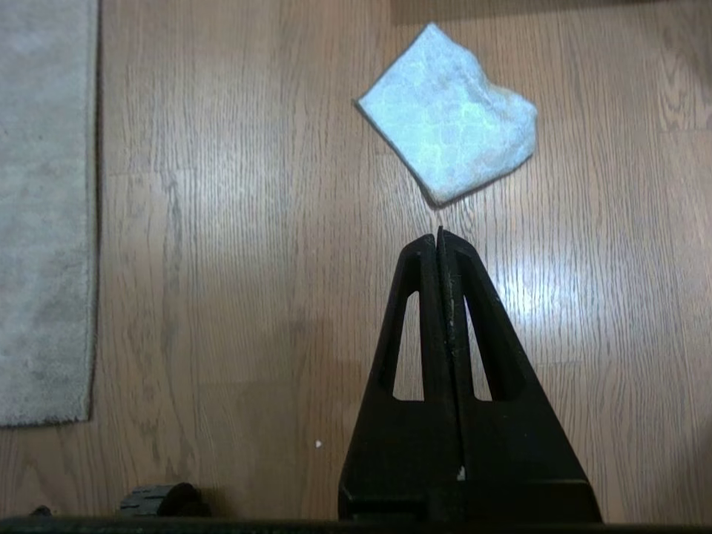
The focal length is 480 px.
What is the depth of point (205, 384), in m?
0.638
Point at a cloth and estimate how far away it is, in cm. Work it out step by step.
Location: (450, 111)
Edges: (389, 67), (506, 175)
Size in the image = sqrt((506 - 389)^2 + (175 - 67)^2) = 159 px
Actual size: about 21.9 cm
Depth = focal length * actual size / size in the image = 480 * 21.9 / 159 = 66.1 cm
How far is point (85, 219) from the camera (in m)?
0.663
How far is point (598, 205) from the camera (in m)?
0.631
